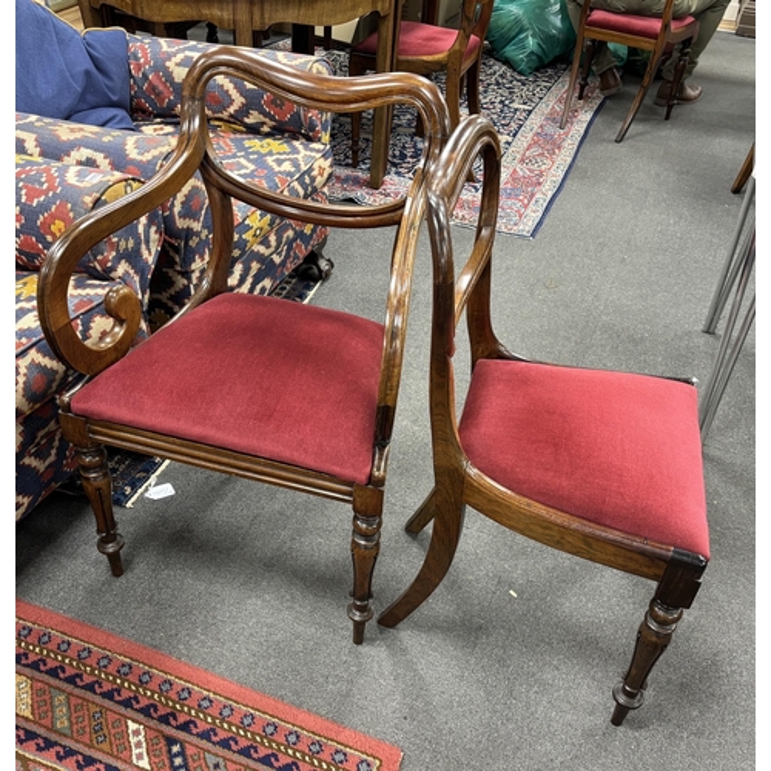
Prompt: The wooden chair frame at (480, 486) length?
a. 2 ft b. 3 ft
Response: b

